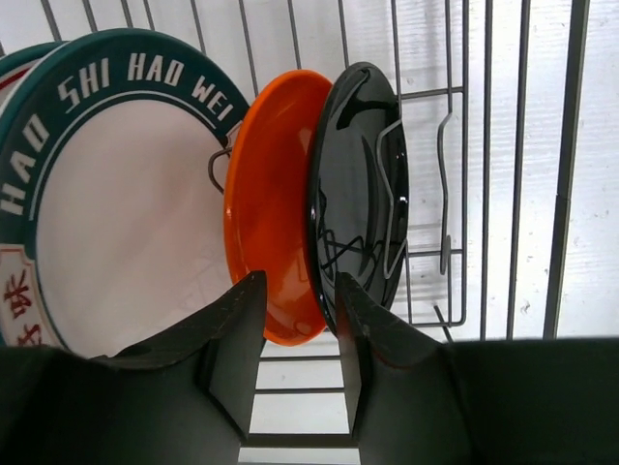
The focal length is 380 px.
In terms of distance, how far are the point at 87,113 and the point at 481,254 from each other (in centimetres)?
26.9

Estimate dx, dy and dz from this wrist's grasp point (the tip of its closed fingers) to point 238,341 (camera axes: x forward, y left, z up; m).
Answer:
(-0.047, 0.014, -0.012)

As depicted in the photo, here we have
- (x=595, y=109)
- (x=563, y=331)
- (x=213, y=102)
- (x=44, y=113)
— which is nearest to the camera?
(x=44, y=113)

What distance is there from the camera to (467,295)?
0.306 meters

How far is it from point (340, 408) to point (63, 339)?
0.283m

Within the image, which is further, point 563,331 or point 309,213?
point 563,331

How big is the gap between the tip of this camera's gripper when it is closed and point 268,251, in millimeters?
34

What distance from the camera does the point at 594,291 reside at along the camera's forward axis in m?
0.291

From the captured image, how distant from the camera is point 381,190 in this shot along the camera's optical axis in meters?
0.207

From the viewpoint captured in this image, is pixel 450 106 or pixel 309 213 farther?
pixel 450 106

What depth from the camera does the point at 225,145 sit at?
24.2 centimetres

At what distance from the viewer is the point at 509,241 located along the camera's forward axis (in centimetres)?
28.5

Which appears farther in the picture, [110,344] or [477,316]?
[477,316]

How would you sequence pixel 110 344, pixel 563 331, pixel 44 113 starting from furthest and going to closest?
pixel 563 331
pixel 110 344
pixel 44 113

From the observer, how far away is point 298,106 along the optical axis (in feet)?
0.621

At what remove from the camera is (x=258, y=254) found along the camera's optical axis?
0.172 meters

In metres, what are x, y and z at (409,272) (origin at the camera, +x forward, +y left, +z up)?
(0.303, -0.078, -0.028)

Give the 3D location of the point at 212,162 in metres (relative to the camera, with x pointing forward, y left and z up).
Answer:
(0.224, 0.059, 0.045)

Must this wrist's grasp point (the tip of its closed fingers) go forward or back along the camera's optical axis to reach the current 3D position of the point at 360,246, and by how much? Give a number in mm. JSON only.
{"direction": "forward", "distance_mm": 39}

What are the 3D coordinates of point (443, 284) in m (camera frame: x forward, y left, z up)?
(0.304, -0.106, -0.037)

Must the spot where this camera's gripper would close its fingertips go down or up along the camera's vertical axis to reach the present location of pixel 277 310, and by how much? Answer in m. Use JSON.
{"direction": "down", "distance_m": 0.020}

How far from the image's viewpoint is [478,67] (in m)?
0.246

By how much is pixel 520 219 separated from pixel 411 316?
11.3 cm

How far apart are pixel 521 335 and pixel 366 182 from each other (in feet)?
0.724

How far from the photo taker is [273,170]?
0.586 feet

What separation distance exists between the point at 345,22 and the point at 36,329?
0.782 ft

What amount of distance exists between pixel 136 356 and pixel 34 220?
95mm
